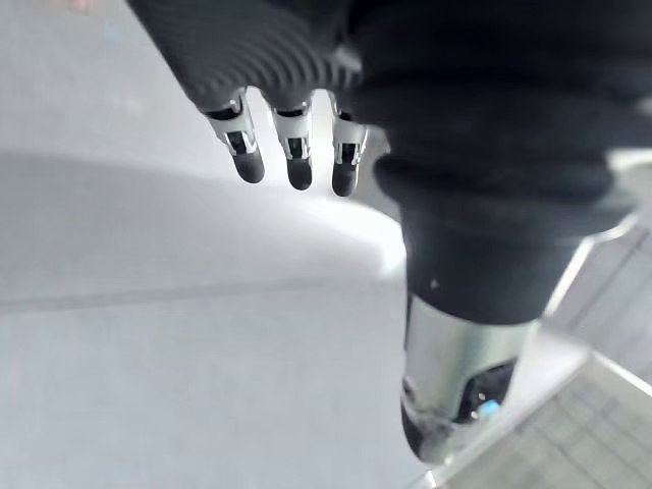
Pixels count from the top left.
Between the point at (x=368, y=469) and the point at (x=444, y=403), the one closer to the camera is the point at (x=444, y=403).
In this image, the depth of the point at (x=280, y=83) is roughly 0.10 metres.
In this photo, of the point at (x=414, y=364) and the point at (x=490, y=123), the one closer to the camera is the point at (x=490, y=123).
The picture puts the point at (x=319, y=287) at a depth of 1.00 metres.
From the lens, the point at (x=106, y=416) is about 0.51 metres away.
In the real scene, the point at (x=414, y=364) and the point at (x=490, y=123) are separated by 0.06 metres, point to point.
